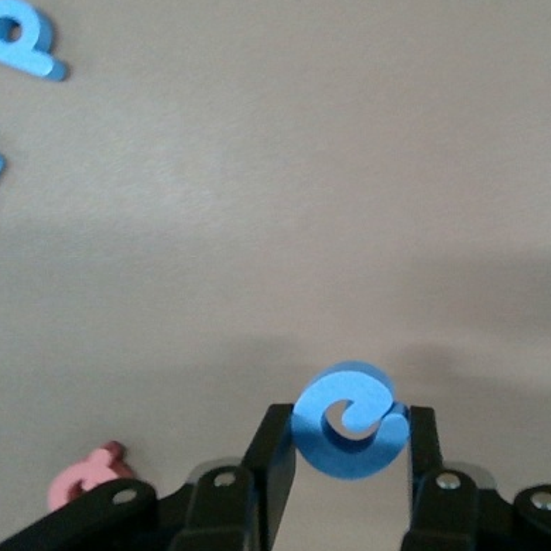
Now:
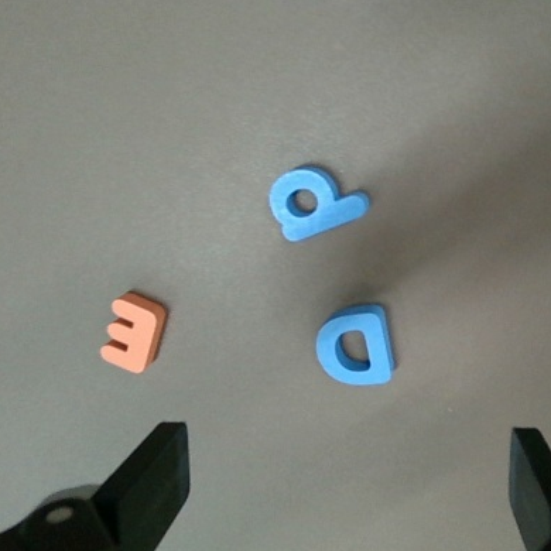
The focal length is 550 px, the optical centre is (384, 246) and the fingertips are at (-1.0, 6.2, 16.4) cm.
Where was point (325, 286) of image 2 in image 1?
out of view
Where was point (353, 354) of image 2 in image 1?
out of view
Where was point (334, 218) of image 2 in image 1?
[20, 59]
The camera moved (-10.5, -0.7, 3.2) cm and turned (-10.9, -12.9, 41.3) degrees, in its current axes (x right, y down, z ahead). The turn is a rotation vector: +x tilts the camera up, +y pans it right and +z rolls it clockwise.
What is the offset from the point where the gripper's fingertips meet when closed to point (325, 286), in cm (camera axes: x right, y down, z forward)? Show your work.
Same point in image 1: out of view, so can't triangulate
Depth by eye ≈ 21.8 cm
Right of the camera = (x − centre x) × depth / focal length = (325 − 384) × 21.8 / 550 = -2.3 cm
Down from the camera = (y − centre y) × depth / focal length = (286 − 246) × 21.8 / 550 = 1.6 cm
From the fingertips = (right, down, depth) − fingertips = (-2.3, 1.6, 21.8) − (-1.0, 6.2, 16.4) = (-1.3, -4.6, 5.4) cm
Between the fingers? no
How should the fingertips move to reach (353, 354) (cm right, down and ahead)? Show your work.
Same point in image 1: out of view, so can't triangulate
Depth by eye ≈ 22.6 cm
Right of the camera = (x − centre x) × depth / focal length = (353 − 384) × 22.6 / 550 = -1.3 cm
Down from the camera = (y − centre y) × depth / focal length = (354 − 246) × 22.6 / 550 = 4.4 cm
From the fingertips = (right, down, depth) − fingertips = (-1.3, 4.4, 22.6) − (-1.0, 6.2, 16.4) = (-0.3, -1.8, 6.2) cm
Between the fingers? no
